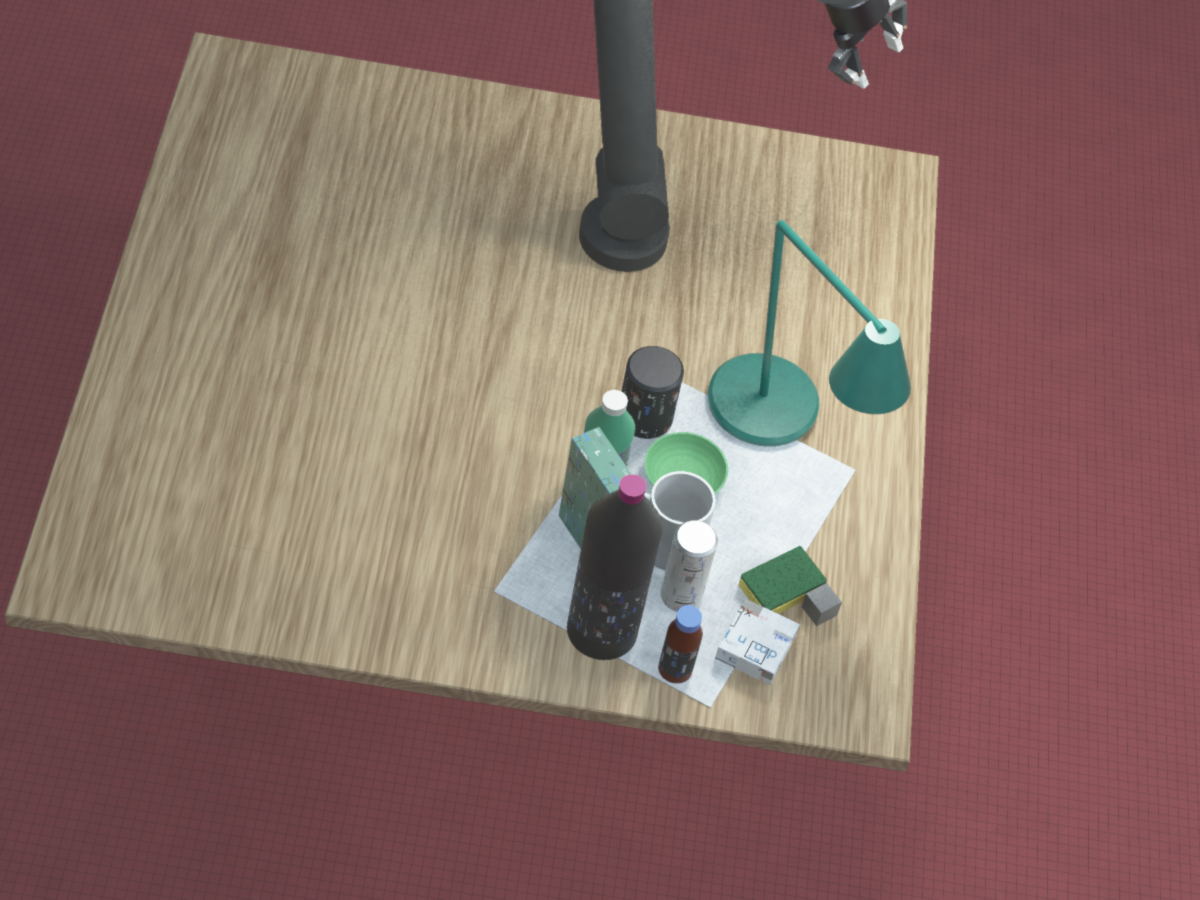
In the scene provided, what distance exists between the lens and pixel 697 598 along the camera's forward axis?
2820mm

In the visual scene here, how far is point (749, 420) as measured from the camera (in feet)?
9.86

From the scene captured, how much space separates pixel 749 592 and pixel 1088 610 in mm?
1008

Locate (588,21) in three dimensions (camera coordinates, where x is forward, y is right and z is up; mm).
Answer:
(4315, -22, 804)

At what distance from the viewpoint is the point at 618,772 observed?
3403mm

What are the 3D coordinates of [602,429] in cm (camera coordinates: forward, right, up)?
(281.8, 0.3, 2.5)

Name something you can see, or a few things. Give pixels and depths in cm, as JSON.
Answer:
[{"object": "box", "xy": [757, 641], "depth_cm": 279.6}, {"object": "bowl", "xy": [687, 458], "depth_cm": 297.4}]

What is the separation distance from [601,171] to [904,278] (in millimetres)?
458

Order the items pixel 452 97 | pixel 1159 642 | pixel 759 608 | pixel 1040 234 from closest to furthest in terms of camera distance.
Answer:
pixel 759 608 → pixel 452 97 → pixel 1159 642 → pixel 1040 234

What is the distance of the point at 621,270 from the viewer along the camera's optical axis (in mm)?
3148

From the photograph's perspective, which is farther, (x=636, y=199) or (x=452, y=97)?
(x=452, y=97)

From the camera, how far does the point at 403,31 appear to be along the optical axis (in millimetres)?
4246

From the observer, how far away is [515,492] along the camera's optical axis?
292.2 centimetres

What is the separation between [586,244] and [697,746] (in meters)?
0.80

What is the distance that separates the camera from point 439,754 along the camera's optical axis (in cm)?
338.8

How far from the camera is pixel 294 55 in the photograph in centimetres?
332.5

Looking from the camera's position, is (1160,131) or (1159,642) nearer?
(1159,642)

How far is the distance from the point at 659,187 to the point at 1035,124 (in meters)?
1.45
